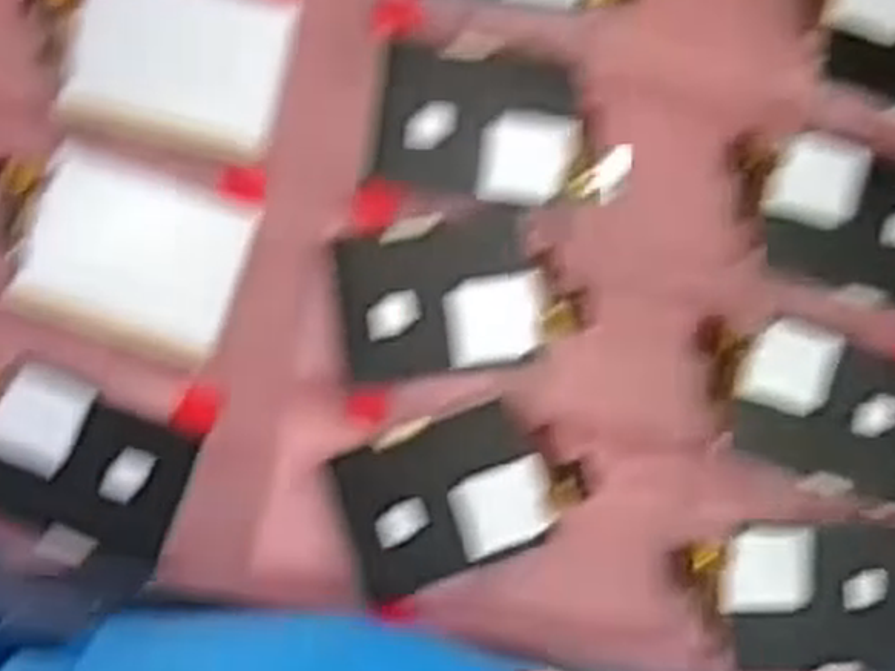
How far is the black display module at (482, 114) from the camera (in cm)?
26.7
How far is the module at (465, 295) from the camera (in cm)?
26.5
